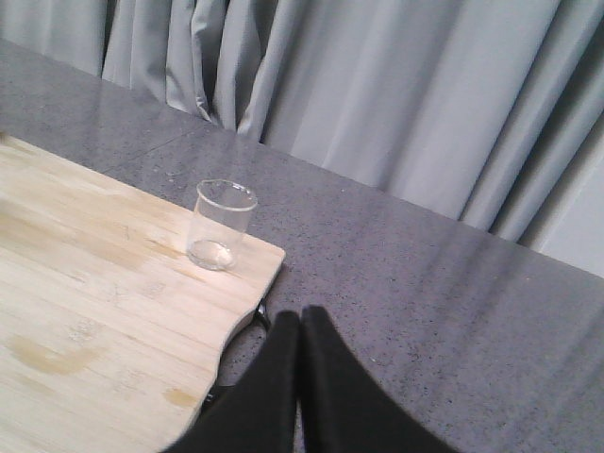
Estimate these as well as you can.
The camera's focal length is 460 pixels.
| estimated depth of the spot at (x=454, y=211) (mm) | 732 |
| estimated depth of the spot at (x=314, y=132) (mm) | 757 |
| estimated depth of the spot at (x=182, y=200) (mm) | 503 |
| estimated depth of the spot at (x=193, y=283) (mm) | 353 |
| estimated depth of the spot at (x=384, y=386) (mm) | 351 |
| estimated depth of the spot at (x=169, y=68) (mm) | 752 |
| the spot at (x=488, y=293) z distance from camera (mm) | 548 |
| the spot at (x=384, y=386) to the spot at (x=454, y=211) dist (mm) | 440 |
